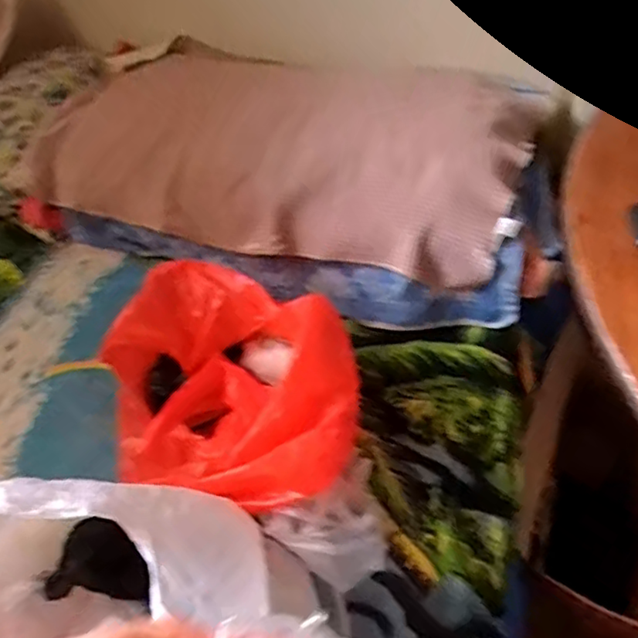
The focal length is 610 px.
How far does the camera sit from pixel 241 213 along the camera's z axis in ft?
2.653

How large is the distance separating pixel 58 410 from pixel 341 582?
0.387 m

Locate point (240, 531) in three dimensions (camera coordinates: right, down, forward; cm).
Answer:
(-6.5, 17.6, 50.4)

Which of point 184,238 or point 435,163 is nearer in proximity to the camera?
point 435,163

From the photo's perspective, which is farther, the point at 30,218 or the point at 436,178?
the point at 30,218

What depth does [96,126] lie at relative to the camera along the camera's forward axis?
84.4cm

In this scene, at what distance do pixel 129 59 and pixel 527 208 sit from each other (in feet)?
1.929

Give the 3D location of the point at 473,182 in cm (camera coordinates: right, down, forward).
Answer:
(17.7, -15.6, 69.7)

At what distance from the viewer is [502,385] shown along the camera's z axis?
2.322ft

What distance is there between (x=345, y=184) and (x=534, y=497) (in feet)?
1.401

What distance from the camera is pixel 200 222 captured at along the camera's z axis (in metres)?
0.818

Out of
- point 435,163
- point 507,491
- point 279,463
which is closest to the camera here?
point 279,463

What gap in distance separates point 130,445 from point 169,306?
157 mm

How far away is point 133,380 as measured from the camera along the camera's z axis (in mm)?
716

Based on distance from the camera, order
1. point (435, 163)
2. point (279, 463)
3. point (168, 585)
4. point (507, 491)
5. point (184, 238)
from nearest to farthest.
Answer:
point (168, 585), point (279, 463), point (507, 491), point (435, 163), point (184, 238)

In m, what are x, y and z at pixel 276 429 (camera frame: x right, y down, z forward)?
(-0.041, 0.108, 0.592)

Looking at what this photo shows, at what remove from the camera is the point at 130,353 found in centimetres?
70.3

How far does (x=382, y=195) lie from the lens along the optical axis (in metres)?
0.725

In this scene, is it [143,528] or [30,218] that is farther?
[30,218]

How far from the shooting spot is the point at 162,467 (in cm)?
62.5

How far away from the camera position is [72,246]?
0.841 metres

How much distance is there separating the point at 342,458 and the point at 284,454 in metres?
0.067

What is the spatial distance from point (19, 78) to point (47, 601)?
646 mm
